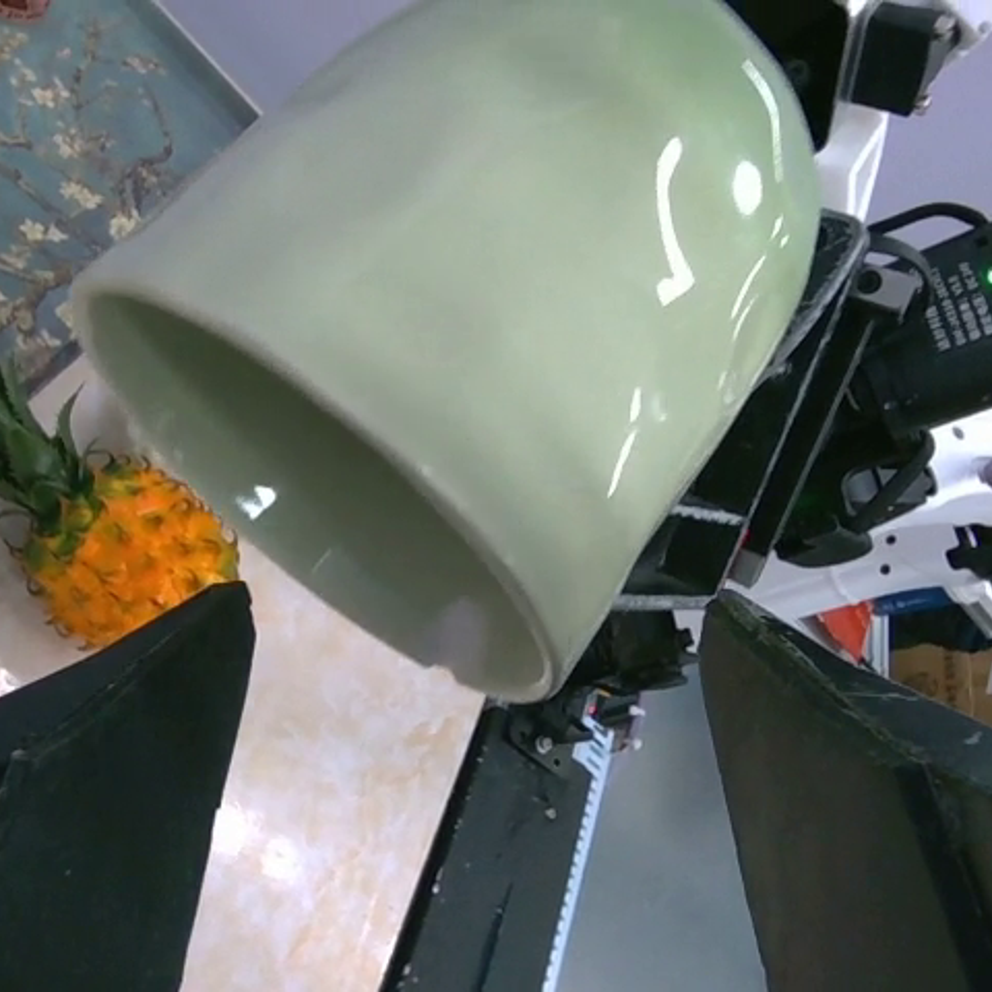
Would a small pan to the right move the pineapple near (127, 546) closer to the edge of the picture?
Answer: yes
Wedging a spacer between the pale green mug near (437, 321) and the pineapple near (127, 546), should it be placed just left or right of the pineapple near (127, 546) in the image?
Answer: right
Pulled directly away from the camera, would the pale green mug near (437, 321) lead the way ahead of the pineapple near (127, 546)?
Answer: no
